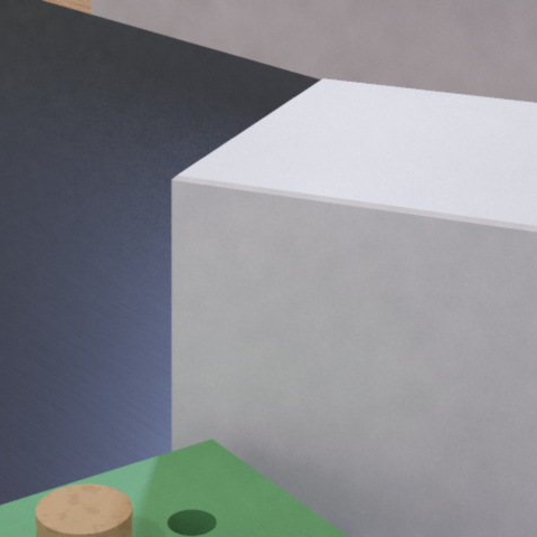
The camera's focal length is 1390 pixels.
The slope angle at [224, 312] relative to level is 90°.
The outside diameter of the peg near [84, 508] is 0.6 in.
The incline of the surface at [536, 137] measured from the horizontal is 0°.
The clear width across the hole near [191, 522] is 0.3 in.
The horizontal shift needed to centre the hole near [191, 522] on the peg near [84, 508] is 0.8 in.
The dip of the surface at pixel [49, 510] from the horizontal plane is 0°.
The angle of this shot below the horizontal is 21°.
